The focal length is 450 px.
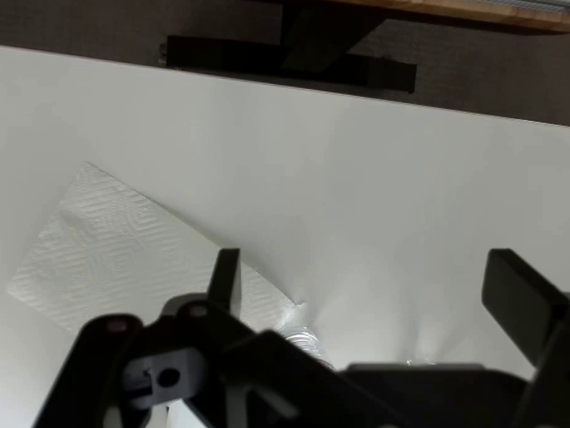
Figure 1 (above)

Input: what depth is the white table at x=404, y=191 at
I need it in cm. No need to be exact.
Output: About 51 centimeters
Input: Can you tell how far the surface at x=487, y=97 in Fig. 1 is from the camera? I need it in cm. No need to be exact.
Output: About 138 centimeters
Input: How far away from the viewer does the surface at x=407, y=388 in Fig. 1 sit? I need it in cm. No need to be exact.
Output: About 9 centimeters
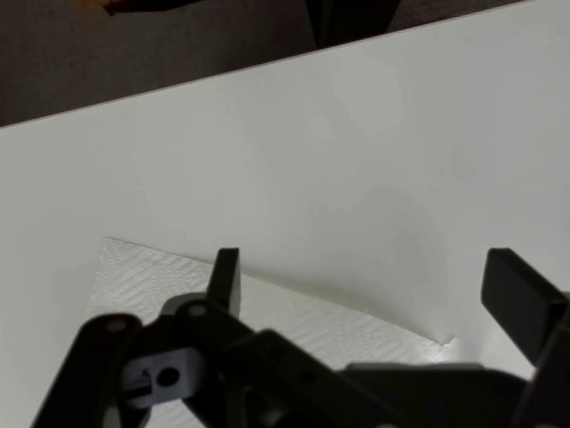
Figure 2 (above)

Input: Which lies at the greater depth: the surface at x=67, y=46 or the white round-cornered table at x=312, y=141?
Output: The surface at x=67, y=46
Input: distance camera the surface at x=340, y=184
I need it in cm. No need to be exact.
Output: About 34 centimeters
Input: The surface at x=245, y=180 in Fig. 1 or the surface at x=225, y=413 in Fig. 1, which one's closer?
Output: The surface at x=225, y=413 in Fig. 1
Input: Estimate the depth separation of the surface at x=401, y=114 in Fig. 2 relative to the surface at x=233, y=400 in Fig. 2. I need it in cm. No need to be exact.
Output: About 24 centimeters
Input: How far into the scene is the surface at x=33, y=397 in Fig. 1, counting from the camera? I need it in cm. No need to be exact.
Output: About 47 centimeters
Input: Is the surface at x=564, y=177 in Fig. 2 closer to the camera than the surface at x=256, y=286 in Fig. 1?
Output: Yes
